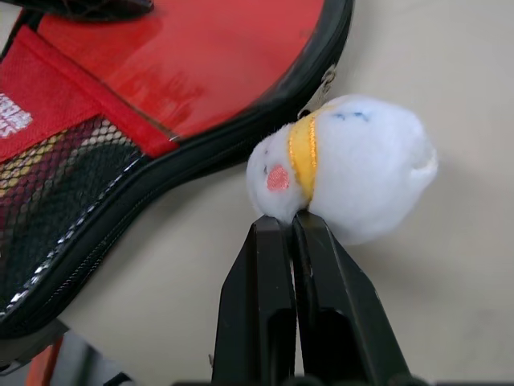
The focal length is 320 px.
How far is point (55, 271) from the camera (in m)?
0.132
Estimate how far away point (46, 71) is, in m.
0.163
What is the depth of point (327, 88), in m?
0.154
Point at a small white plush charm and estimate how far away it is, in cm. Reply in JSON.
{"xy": [345, 165], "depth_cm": 8.5}
